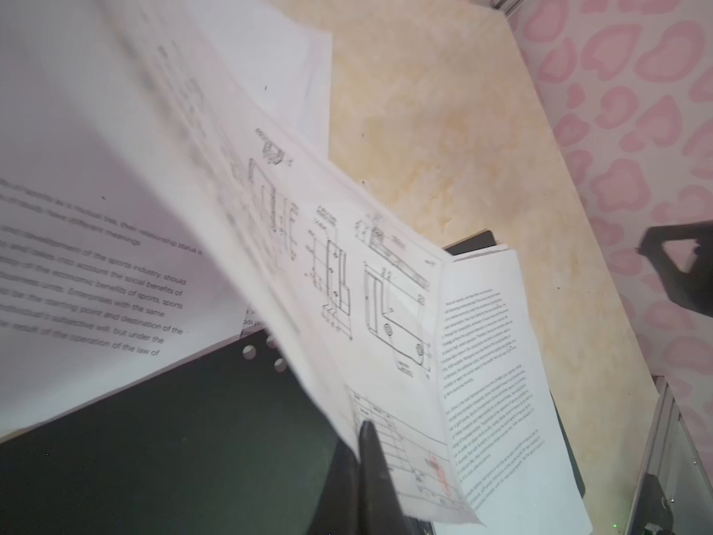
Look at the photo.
Depth-wise, which is further back, the spot at x=668, y=60 or the spot at x=634, y=202?
Answer: the spot at x=634, y=202
From the camera's point of view, is the spot at x=685, y=380 or the spot at x=489, y=358 farther away?
Answer: That's the spot at x=685, y=380.
Distance from camera: which is greater, the spot at x=383, y=408 or the spot at x=661, y=69?
Answer: The spot at x=661, y=69 is more distant.
From this vantage point, how far off is the spot at x=652, y=396?
Answer: Roughly 51 centimetres from the viewpoint.
Roughly how far is the spot at x=383, y=408 from the spot at x=685, y=380 in the actual scene?
Answer: The distance is about 68 centimetres.
